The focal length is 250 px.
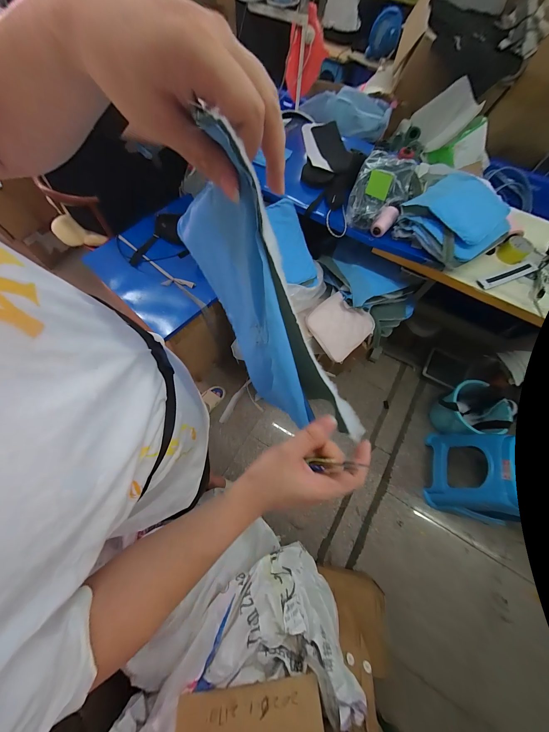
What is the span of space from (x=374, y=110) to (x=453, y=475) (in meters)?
1.949

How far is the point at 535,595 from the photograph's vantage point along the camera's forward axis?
1047 mm

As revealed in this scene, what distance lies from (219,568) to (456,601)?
109.1 centimetres

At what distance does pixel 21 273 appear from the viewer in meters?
0.200

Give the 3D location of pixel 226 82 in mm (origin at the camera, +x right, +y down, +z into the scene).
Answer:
(-29, -171, 153)

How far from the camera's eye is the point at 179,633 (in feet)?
1.930

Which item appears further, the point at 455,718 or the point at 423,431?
the point at 423,431

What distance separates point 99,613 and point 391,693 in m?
1.296

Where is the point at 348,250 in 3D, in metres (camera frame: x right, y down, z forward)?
(0.307, -0.477, 1.046)

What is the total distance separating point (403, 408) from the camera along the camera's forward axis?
4.600ft

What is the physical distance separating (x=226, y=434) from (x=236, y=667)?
2.756 feet

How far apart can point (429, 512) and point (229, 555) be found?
0.968 m

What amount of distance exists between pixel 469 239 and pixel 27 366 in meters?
1.065

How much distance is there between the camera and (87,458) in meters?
0.209

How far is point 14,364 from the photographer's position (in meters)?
0.181

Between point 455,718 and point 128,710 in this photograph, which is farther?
point 455,718

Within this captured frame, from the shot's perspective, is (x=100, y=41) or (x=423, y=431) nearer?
(x=100, y=41)

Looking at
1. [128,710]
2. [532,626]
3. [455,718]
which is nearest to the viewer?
[128,710]

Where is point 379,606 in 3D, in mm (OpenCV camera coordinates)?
(369, 848, 892)

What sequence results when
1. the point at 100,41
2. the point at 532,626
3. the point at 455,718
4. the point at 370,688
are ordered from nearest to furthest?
1. the point at 100,41
2. the point at 370,688
3. the point at 455,718
4. the point at 532,626

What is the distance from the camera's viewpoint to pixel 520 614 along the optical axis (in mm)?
1038

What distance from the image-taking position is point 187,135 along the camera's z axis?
174 mm

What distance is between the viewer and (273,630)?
57.8 centimetres
